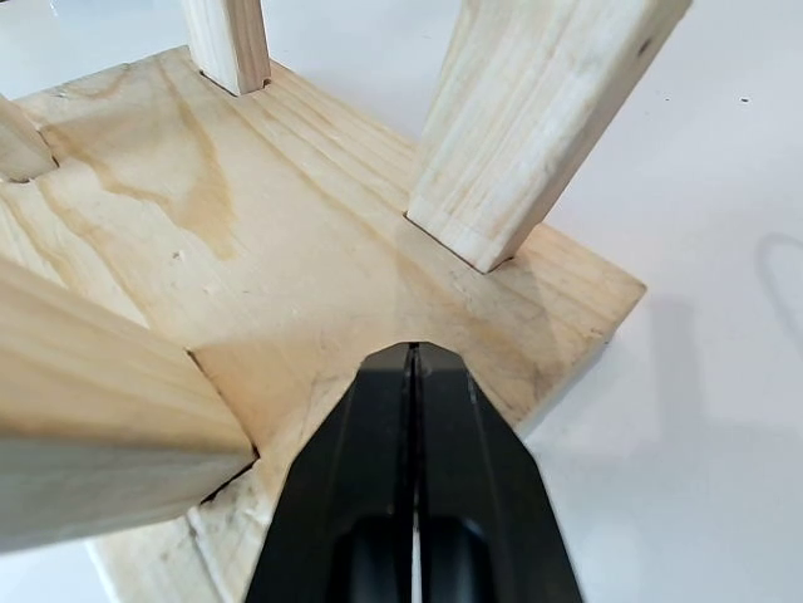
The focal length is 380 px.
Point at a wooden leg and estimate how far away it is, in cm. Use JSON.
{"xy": [540, 74], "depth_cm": 8.7}
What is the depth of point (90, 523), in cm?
6.4
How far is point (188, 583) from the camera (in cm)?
8.0
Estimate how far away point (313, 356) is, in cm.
10.3
